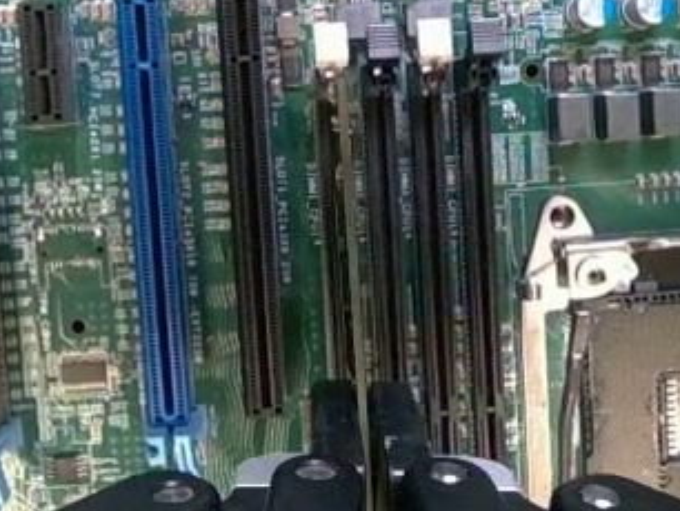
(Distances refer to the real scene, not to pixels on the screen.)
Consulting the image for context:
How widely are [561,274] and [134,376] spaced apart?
0.10m

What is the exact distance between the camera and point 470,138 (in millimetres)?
189

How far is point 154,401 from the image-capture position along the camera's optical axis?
7.38 inches

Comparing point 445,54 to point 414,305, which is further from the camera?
point 414,305

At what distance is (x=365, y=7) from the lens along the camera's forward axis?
18.4 cm

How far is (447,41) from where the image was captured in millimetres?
172

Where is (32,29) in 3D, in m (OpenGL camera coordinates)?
(-0.063, 0.046, -0.173)

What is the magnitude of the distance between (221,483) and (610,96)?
0.12 meters

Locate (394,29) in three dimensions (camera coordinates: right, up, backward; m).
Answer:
(0.011, 0.045, -0.171)

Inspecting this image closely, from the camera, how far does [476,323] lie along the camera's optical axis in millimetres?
196

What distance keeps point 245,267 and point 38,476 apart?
0.07m

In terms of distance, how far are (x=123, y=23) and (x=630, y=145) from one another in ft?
0.37

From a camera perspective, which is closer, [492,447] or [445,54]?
[445,54]

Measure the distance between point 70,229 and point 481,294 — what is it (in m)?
0.09

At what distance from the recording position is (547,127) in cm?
19.5

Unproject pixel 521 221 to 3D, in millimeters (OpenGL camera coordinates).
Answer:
(40, 8, -197)

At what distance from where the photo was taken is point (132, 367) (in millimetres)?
195

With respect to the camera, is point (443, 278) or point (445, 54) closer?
point (445, 54)

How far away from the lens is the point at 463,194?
19.3cm

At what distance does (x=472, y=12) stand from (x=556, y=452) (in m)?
0.10

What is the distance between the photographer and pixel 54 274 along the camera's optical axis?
19.0cm
